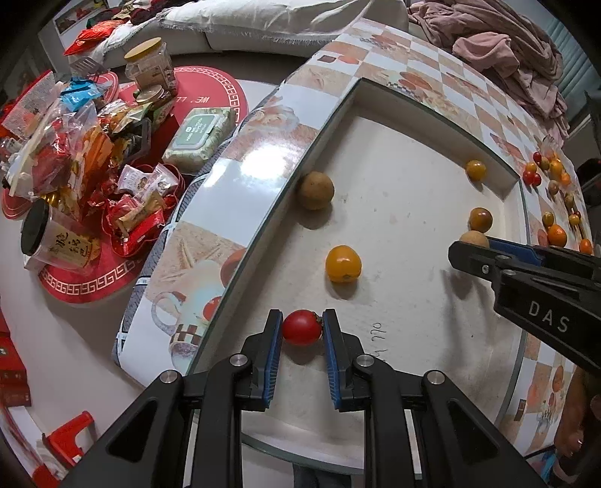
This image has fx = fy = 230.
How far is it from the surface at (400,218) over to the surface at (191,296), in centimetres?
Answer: 15.8
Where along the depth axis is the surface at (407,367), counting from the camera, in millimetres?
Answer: 129
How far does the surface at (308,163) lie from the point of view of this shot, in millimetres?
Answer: 152
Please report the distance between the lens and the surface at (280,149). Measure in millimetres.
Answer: 177
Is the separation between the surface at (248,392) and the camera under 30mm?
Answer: No.
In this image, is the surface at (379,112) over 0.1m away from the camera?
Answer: Yes.
